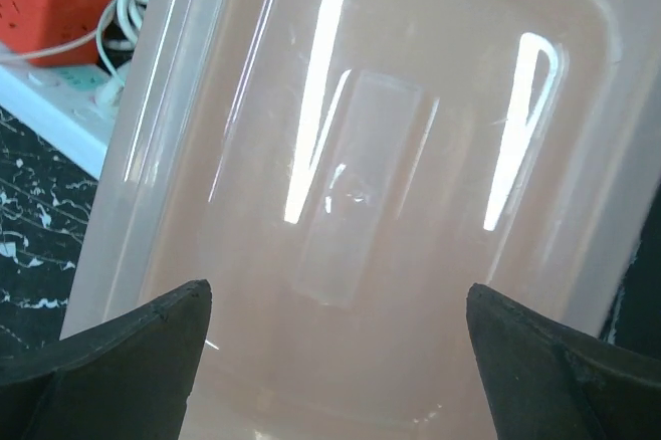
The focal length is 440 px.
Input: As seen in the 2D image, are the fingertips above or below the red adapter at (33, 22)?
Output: below
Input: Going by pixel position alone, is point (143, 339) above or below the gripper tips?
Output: below
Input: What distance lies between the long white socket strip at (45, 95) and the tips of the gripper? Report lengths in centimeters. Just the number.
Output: 27.9
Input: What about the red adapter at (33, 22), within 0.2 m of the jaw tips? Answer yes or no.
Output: no
